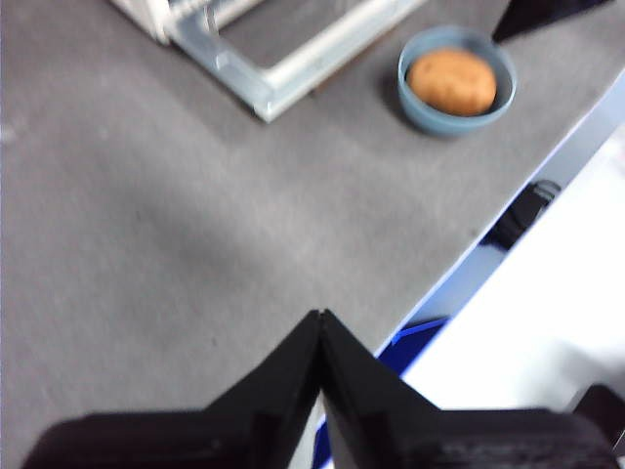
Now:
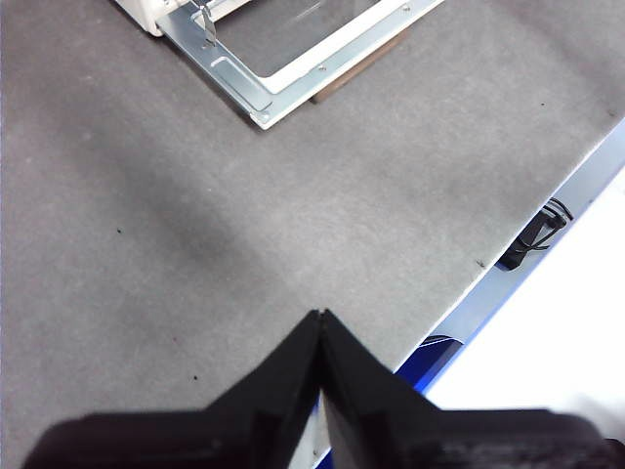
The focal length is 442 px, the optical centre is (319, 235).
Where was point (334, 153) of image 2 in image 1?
[332, 139]
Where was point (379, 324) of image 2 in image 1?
[380, 292]
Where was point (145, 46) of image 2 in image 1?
[154, 51]
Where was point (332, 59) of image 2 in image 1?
[326, 52]
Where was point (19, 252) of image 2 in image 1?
[46, 239]
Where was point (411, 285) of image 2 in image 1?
[409, 255]
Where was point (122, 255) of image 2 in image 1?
[141, 238]
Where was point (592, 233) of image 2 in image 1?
[579, 201]
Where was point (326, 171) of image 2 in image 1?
[325, 156]
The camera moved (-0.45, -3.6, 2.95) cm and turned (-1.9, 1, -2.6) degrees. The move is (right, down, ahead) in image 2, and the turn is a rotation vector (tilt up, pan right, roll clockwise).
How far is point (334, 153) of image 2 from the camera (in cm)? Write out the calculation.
Same point in image 1: (332, 139)
Lens distortion: small
Corrected for the turn = (332, 139) rotated by (1.9, -1, 2.6) degrees = (329, 124)
Shift in y = 124 − 153 = -29 px
Pixels from centre = 124 − 235 = -111 px
Depth = (focal length × move down − pixels from centre × move ahead) / shift = (442 × (-3.6) − (-111) × 2.95) / (-29) = (-1591.2 − (-327.45)) / (-29) = -1263.75 / (-29) = 43.6 cm
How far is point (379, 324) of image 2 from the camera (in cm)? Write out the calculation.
Same point in image 1: (380, 292)
Lens distortion: small
Corrected for the turn = (380, 292) rotated by (1.9, -1, 2.6) degrees = (370, 280)
Shift in y = 280 − 324 = -44 px
Pixels from centre = 280 − 235 = 45 px
Depth = (focal length × move down − pixels from centre × move ahead) / shift = (442 × (-3.6) − 45 × 2.95) / (-44) = (-1591.2 − 132.75) / (-44) = -1723.95 / (-44) = 39.2 cm
